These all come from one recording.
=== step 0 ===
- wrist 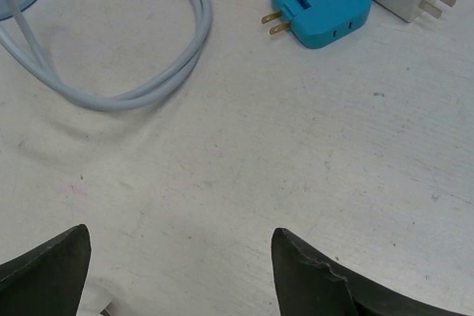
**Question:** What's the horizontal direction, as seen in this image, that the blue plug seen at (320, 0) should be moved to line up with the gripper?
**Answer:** left

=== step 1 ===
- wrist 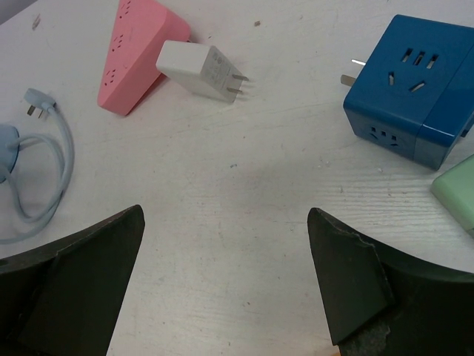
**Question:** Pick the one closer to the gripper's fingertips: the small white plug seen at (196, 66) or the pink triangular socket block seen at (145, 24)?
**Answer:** small white plug

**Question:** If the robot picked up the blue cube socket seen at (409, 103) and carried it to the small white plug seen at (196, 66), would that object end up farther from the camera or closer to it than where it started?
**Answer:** farther

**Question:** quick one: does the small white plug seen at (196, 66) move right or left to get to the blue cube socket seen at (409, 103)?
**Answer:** right

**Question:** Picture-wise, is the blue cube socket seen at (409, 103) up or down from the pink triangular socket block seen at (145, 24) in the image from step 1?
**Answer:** down

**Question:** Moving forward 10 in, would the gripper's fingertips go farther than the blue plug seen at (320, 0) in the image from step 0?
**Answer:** yes

